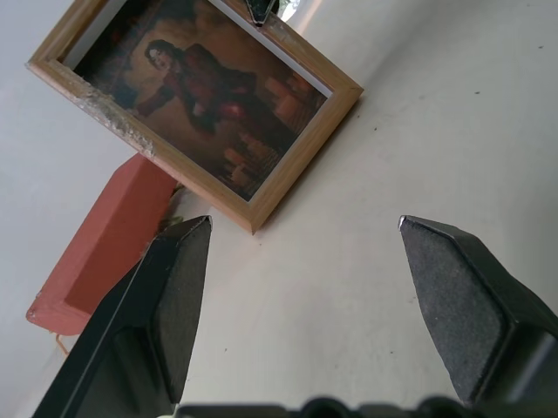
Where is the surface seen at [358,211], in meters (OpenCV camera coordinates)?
(0.037, 0.000, 0.162)

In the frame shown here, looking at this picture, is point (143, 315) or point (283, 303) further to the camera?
point (283, 303)

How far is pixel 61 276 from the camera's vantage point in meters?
0.321

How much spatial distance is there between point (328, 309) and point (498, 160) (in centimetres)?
8.4

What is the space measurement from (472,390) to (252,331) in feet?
0.382

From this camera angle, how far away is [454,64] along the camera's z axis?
6.65 inches

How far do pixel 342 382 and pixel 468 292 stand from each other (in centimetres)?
6.4

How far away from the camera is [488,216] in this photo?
0.351ft

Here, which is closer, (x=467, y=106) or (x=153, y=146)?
(x=467, y=106)

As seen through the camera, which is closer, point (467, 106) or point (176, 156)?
point (467, 106)

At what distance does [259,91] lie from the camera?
214 millimetres

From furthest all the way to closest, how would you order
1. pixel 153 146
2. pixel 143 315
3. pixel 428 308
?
pixel 153 146
pixel 428 308
pixel 143 315

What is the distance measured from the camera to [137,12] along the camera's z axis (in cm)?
20.3

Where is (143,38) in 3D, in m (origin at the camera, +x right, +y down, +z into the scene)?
(-0.081, -0.103, 0.204)

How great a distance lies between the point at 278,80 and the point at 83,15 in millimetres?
116

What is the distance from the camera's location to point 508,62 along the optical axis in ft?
0.465

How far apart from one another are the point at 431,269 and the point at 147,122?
0.589 ft

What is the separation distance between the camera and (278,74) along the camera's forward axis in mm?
214

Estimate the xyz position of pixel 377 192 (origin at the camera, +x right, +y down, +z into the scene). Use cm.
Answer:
(4.5, -0.8, 15.9)

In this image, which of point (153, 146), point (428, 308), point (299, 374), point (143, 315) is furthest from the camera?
point (153, 146)

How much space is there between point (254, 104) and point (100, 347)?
0.592 ft

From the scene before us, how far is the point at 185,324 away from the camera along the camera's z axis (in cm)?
7.7

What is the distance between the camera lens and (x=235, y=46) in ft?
0.690
